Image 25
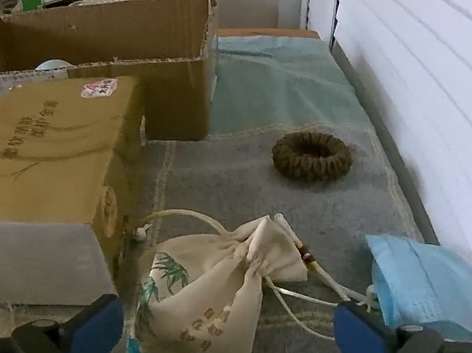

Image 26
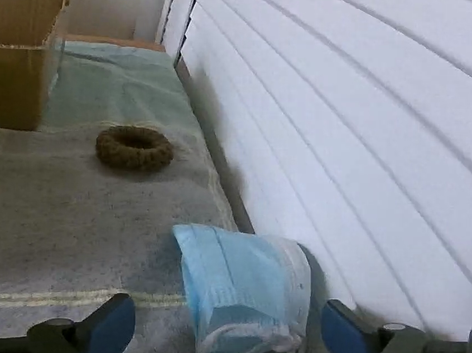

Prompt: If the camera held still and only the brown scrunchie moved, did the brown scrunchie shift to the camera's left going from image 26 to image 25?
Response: no

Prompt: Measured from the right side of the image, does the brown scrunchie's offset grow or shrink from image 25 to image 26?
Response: grow

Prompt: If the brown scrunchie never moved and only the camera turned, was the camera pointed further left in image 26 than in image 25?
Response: no

